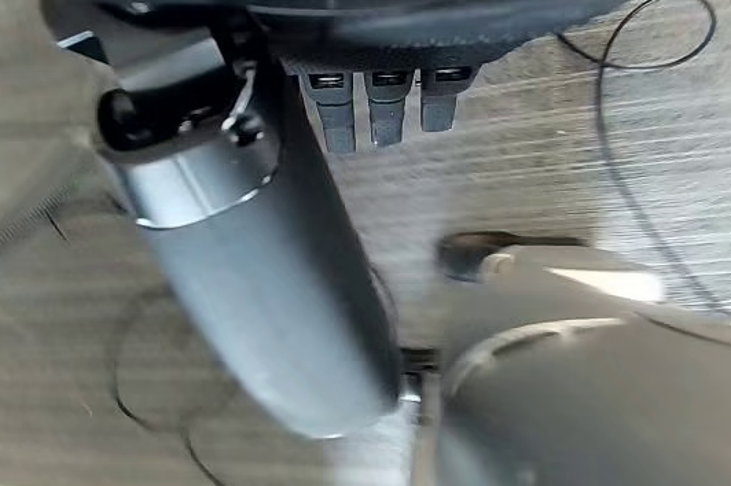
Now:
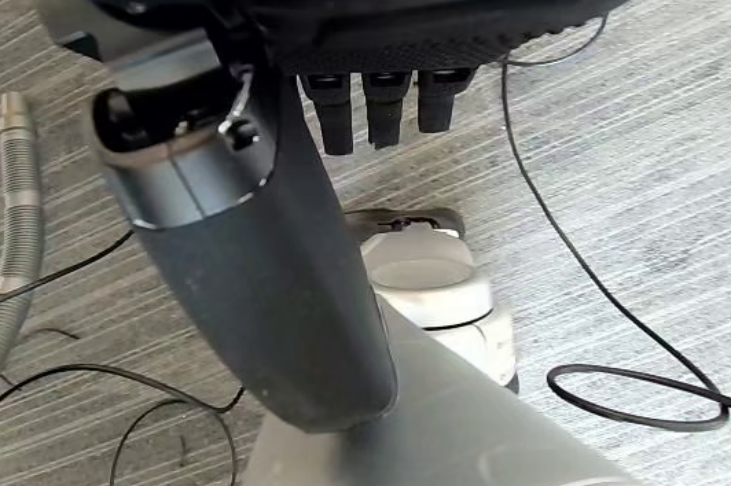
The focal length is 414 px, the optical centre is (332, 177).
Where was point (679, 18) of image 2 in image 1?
out of view
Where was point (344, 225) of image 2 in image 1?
on the gripper
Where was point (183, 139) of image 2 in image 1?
on the gripper
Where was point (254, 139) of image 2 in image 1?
on the gripper
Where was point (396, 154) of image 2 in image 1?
[439, 142]
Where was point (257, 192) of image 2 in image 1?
on the gripper
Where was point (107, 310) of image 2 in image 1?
hidden
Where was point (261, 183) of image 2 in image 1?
on the gripper
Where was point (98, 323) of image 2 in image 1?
hidden
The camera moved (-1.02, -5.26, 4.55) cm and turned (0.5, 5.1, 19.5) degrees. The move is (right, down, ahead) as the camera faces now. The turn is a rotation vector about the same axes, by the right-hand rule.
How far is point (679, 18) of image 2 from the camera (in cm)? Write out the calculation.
Match in image 1: out of view, so can't triangulate
Estimated depth ≈ 49.4 cm
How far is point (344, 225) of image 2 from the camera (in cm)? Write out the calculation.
Match in image 1: it moves with the camera, so can't triangulate
Estimated depth ≈ 9.4 cm
